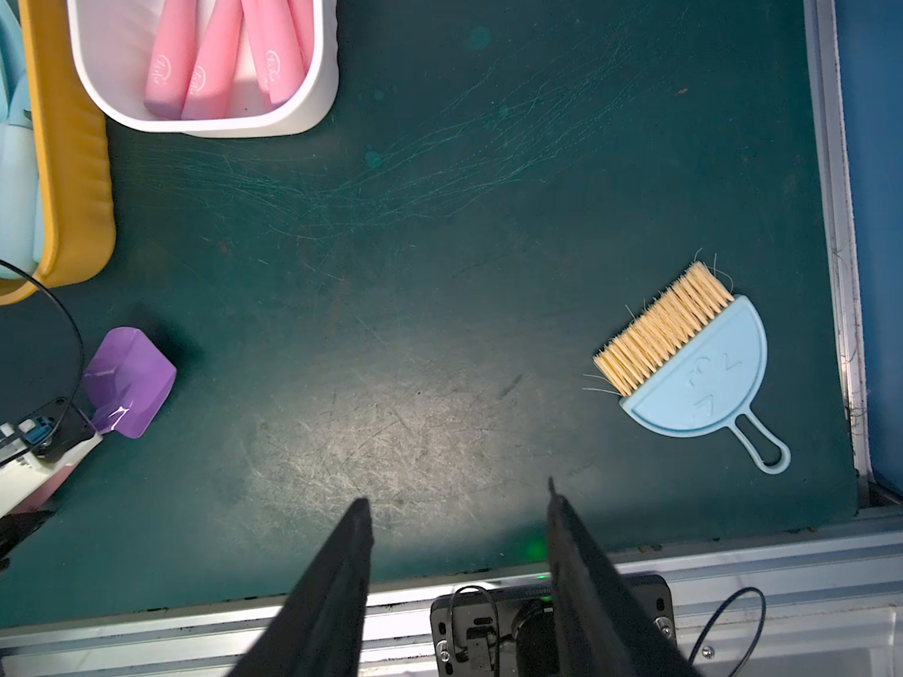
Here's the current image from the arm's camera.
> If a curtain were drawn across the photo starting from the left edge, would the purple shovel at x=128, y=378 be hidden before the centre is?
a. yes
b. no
a
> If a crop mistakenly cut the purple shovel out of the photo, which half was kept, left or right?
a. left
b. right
b
